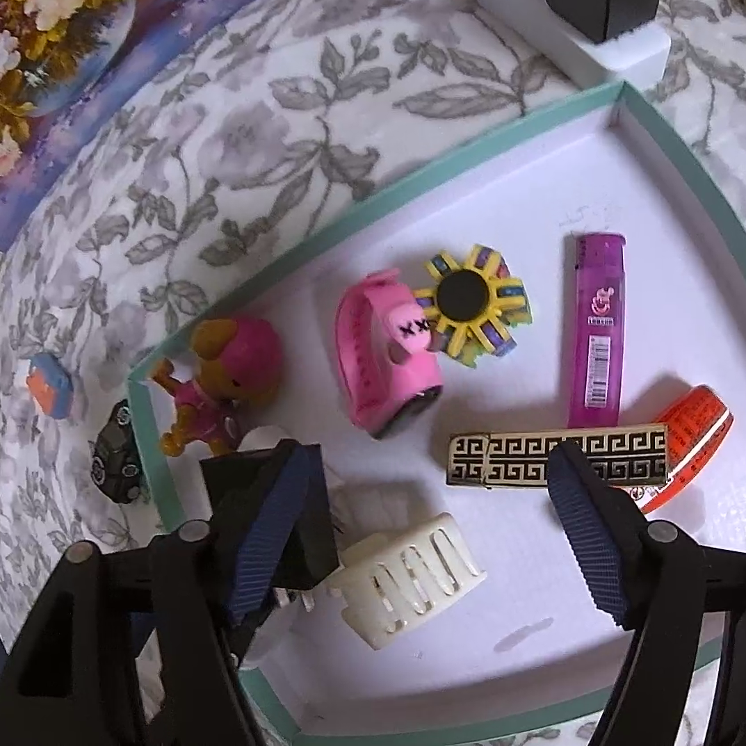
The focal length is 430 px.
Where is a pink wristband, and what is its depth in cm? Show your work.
Position in the image: (385, 357)
Edges: (362, 277), (401, 420)
Size in the image = √((401 - 362)² + (420 - 277)²) = 148 px
Actual size ≈ 5.0 cm
Depth = focal length · actual size / size in the image = 430 · 5.0 / 148 = 14.5 cm
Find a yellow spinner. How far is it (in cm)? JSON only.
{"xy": [472, 305], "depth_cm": 13.5}
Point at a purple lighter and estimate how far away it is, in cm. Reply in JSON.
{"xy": [598, 329], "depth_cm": 15.1}
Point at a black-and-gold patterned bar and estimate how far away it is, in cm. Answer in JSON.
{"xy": [521, 460], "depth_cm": 14.1}
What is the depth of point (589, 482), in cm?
8.7
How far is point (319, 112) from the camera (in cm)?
22.0
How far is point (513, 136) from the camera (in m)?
0.161
